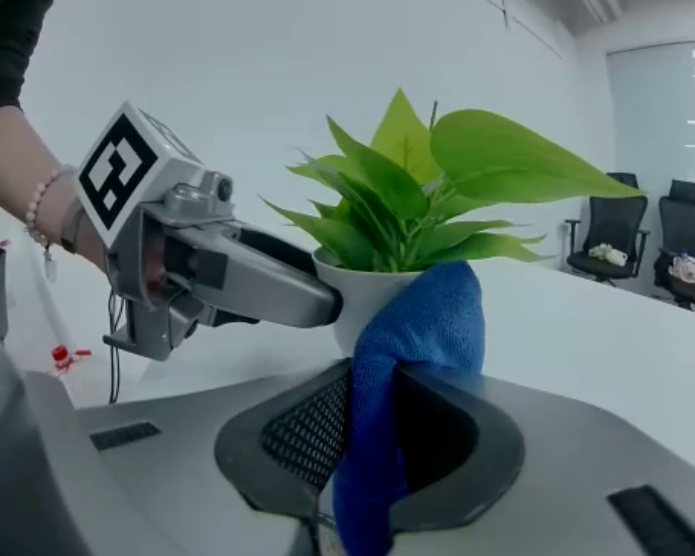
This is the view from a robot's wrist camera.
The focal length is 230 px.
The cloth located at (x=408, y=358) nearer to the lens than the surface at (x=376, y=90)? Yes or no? yes
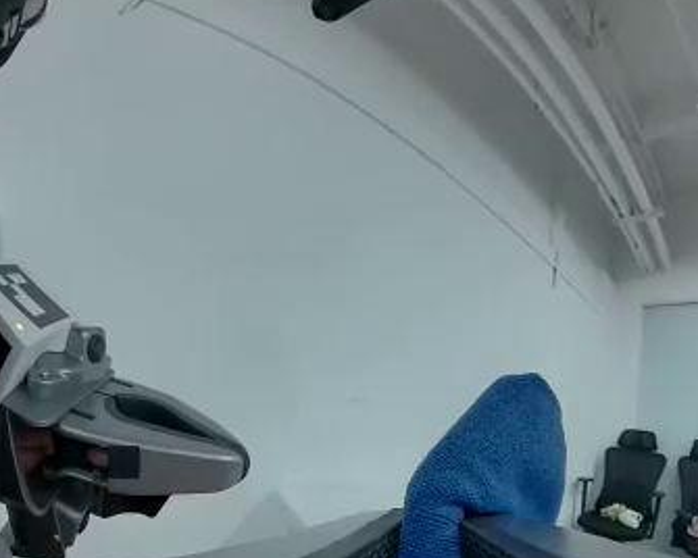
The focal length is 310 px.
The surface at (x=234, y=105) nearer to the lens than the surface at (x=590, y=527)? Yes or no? yes
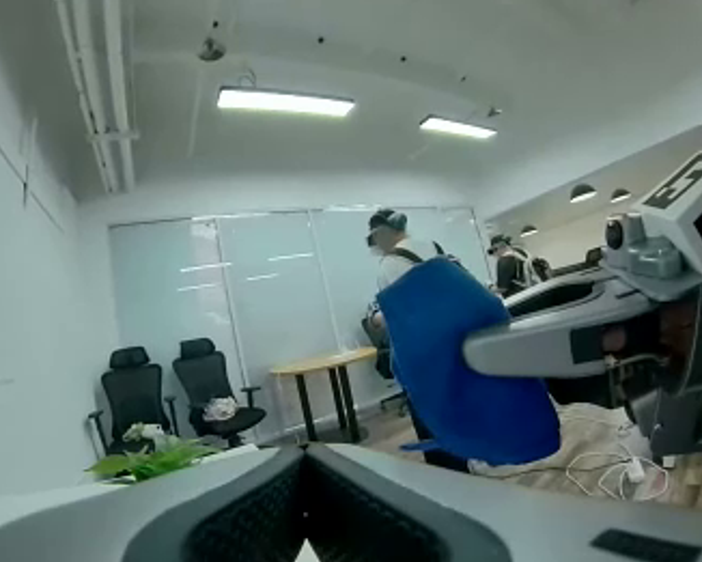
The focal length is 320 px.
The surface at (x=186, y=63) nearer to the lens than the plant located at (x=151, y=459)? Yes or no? no
